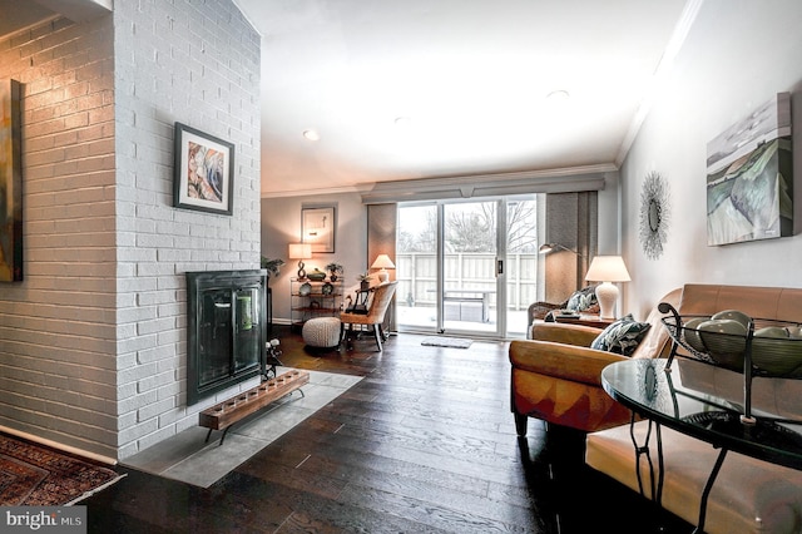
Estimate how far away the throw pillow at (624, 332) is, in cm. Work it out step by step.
Opposite edges: (590, 347), (650, 324)
True size: about 36.2 cm
Size in pixels = sqrt((650 - 590)^2 + (347 - 324)^2) = 64 px
Focal length: about 340 px
Distance = focal length * true size / size in pixels = 340 * 36.2 / 64 = 192.3 cm
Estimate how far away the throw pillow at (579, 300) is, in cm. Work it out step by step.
Opposite edges: (565, 303), (597, 303)
True size: about 34.0 cm
Size in pixels = 597 - 565 = 32 px
Distance = focal length * true size / size in pixels = 340 * 34.0 / 32 = 361.2 cm
